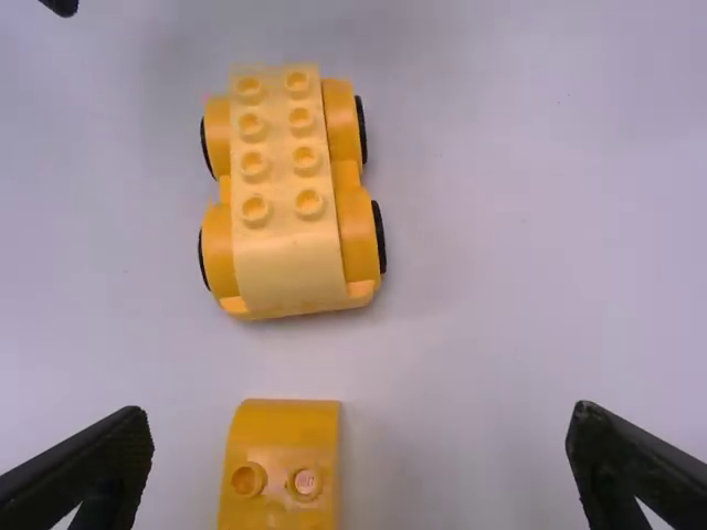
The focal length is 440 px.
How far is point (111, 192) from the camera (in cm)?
18.4
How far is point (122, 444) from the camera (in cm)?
8.5
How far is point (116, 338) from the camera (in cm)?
16.0
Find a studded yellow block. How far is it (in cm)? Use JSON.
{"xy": [281, 468], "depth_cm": 11.9}
